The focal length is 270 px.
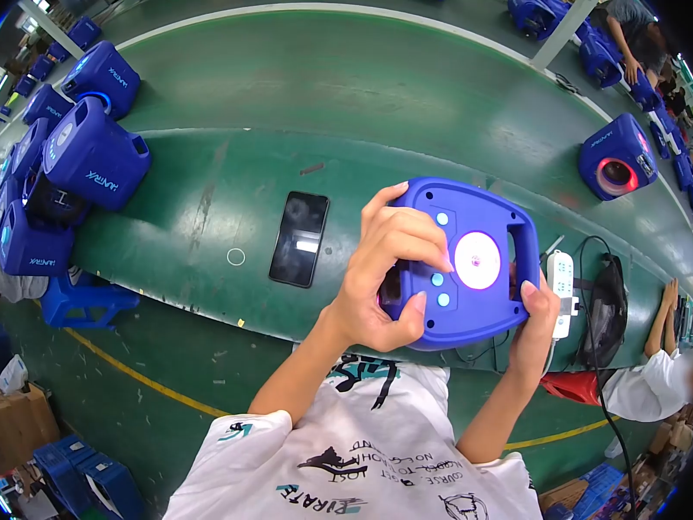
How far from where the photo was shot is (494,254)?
0.231 m

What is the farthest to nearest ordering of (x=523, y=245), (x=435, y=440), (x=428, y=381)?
(x=428, y=381) → (x=435, y=440) → (x=523, y=245)

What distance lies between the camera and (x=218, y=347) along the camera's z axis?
46.47 inches

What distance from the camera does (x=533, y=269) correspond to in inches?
9.06

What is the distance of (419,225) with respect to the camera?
0.192 metres

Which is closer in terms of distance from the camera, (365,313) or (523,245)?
(365,313)

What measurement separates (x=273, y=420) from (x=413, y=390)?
0.979 ft

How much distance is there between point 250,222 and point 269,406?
1.069ft

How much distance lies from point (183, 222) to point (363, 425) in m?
0.508

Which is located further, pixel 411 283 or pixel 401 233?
pixel 411 283

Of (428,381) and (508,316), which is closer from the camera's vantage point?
(508,316)

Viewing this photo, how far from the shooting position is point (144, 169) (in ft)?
1.502

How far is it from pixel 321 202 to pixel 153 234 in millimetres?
387

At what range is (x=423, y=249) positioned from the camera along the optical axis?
183 millimetres

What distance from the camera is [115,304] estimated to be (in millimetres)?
1041

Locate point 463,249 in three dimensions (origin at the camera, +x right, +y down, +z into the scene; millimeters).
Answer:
(109, -10, 229)

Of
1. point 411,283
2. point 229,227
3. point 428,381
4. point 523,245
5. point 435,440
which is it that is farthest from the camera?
point 428,381

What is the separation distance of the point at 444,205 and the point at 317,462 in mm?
313

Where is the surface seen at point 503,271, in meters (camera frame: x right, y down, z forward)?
(0.153, 0.011, 0.227)

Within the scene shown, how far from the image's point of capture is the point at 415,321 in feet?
0.631

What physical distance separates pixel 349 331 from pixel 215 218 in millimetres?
380

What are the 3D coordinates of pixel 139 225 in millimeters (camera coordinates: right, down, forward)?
(-481, -83, 476)

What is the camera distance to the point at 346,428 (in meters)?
0.328
